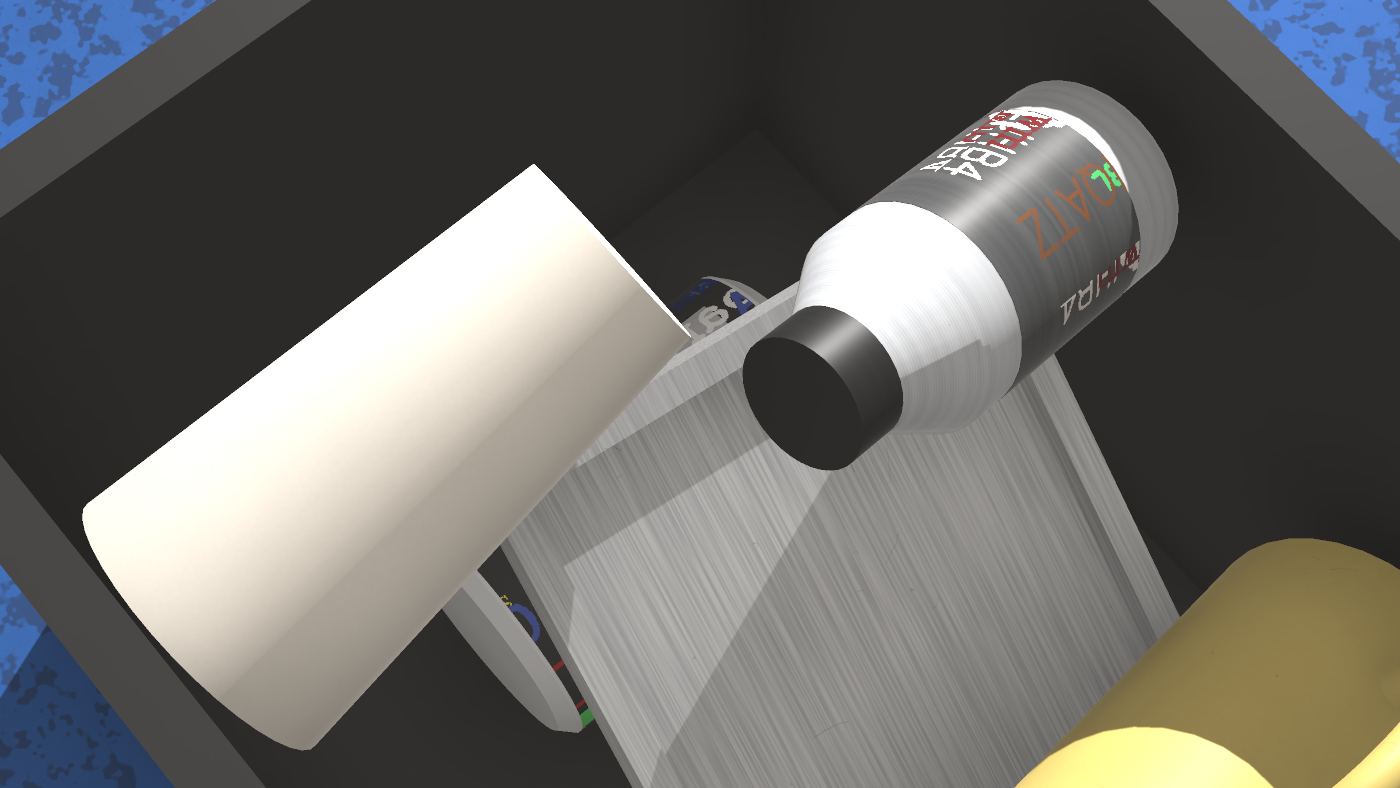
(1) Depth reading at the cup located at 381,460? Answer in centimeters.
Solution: 45.6
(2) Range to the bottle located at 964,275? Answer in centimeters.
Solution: 47.5
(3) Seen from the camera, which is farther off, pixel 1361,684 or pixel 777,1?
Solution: pixel 777,1
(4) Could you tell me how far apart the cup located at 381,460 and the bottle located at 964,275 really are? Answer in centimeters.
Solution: 11.8
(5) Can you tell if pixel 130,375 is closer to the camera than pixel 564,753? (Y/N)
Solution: Y
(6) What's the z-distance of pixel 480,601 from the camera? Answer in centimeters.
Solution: 60.2
